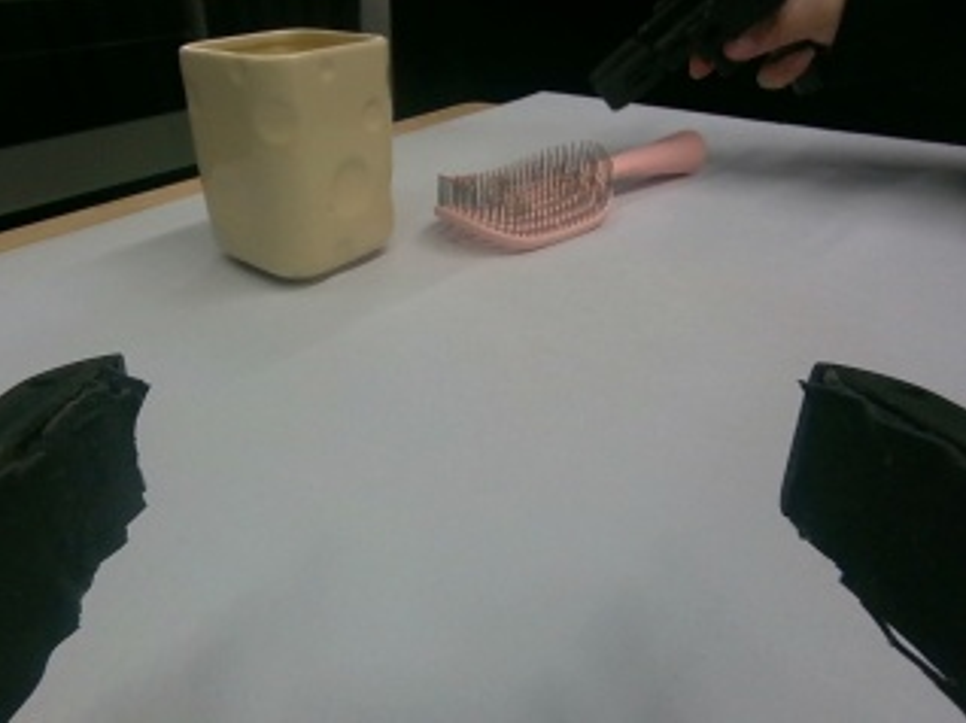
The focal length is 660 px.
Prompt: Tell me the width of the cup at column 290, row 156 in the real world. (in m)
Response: 0.098 m

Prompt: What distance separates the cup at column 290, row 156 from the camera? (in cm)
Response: 30.6 cm

